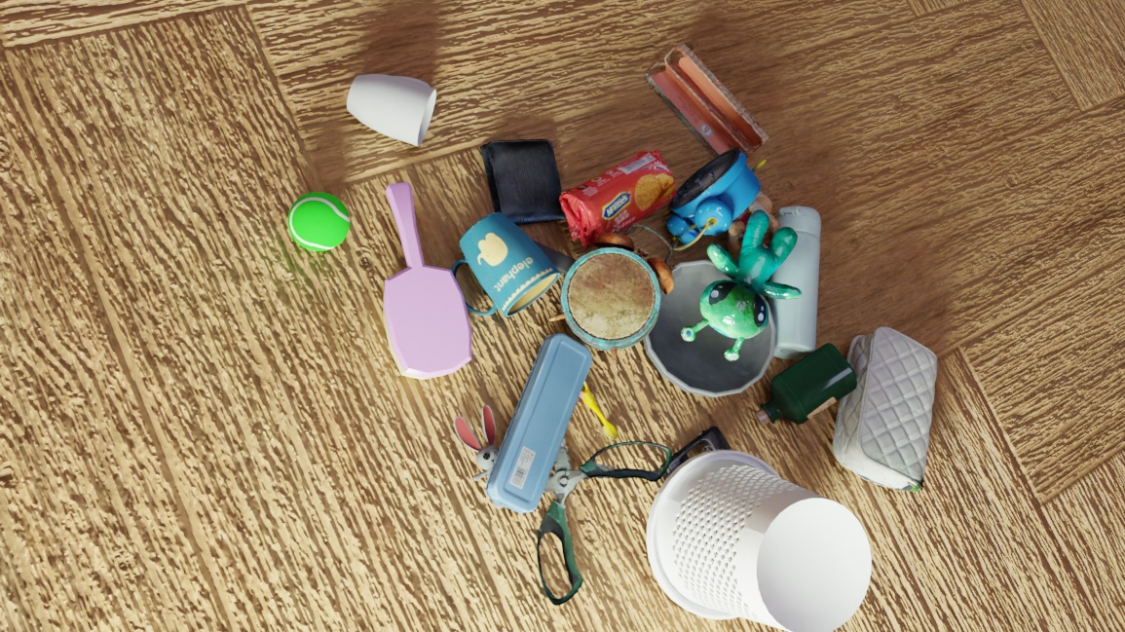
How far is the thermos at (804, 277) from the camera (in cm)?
119.3
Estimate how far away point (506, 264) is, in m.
1.002
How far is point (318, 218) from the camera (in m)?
0.954
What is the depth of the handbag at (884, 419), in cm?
118.4
